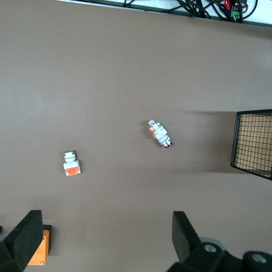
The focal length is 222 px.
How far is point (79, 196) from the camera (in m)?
0.610
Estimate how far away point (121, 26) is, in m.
0.581
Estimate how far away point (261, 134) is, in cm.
53.0
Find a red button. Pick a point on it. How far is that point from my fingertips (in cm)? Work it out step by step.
Where the fingertips would meet: at (107, 223), depth ≈ 16.4 cm
Red button: at (159, 133), depth ≈ 57.5 cm
Ahead = object depth − fingertip depth = 57.5 − 16.4 = 41.1 cm
Right of the fingertips ≈ 11.0 cm
Down from the fingertips ≈ -7.8 cm
Straight-line distance = √(ahead² + right² + down²) = √(41.1² + 11.0² + (-7.8)²) = 43.3 cm
